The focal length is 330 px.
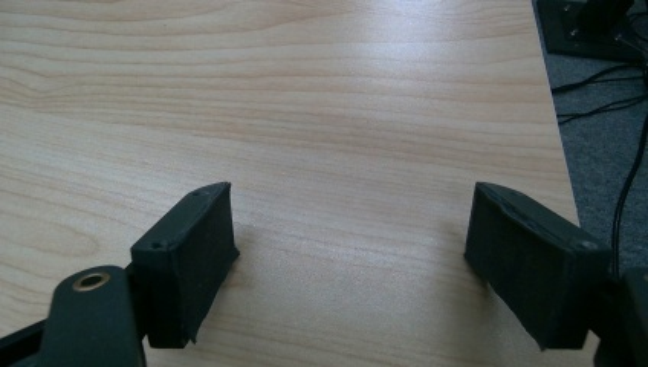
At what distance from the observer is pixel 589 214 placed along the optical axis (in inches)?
33.57

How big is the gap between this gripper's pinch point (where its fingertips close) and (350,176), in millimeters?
11

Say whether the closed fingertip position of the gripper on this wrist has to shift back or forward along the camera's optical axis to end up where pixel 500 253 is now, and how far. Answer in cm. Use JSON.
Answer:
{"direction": "back", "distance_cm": 3.6}

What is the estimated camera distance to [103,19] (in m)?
0.163

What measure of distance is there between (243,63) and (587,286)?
14.1 cm

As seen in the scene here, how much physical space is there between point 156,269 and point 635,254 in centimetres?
108.8

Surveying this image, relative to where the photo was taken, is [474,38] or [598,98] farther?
[598,98]

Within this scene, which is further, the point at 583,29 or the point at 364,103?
the point at 583,29

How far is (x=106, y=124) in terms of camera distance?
13.1 centimetres

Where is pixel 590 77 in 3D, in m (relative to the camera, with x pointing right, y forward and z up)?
(0.880, 1.085, 0.349)

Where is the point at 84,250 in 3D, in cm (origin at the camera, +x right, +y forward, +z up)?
(-7.7, 10.6, -2.2)

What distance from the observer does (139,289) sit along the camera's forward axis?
0.206 ft

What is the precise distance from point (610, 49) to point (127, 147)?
1506 millimetres

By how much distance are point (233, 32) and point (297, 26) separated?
31mm

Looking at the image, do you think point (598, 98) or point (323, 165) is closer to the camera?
point (323, 165)

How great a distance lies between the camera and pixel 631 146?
37.43 inches

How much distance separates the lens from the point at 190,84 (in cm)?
14.1

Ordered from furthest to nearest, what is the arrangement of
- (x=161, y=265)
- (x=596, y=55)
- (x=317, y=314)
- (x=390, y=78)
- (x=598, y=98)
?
(x=596, y=55)
(x=598, y=98)
(x=390, y=78)
(x=317, y=314)
(x=161, y=265)

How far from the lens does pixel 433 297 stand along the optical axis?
0.099 metres

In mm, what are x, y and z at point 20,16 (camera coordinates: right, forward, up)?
(-149, 163, 82)

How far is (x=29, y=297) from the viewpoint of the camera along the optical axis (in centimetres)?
9.9

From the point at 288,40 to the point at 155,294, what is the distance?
12.7 cm

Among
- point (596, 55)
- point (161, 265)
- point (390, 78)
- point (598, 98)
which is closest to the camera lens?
point (161, 265)

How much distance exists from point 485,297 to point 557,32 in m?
1.432

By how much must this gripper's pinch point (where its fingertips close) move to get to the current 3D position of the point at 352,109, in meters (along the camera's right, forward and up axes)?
(0.003, 0.022, 0.036)

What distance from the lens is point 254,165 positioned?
12.1cm

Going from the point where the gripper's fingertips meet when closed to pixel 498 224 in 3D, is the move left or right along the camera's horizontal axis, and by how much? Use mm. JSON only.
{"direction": "right", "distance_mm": 32}
